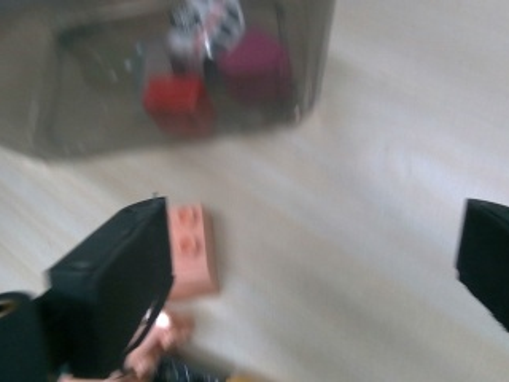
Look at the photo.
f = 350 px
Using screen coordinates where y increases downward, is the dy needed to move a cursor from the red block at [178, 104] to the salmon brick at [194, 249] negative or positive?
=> positive
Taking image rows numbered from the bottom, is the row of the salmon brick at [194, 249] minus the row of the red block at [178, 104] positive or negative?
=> negative
